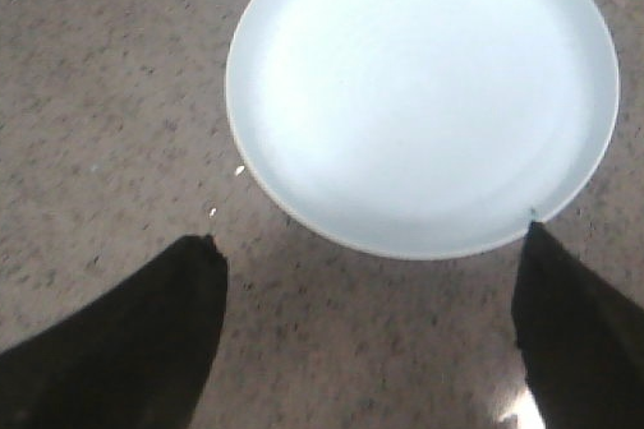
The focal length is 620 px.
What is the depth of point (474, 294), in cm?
27.6
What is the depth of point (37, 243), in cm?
29.5
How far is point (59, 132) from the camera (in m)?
0.314
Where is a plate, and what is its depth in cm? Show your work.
Pixel: (422, 86)
Edges: (226, 86), (617, 86)
Size in the image = 617 - 226 = 391 px
Physical size ≈ 18.1 cm
Distance = focal length × physical size / size in the image = 620 × 18.1 / 391 = 28.7 cm
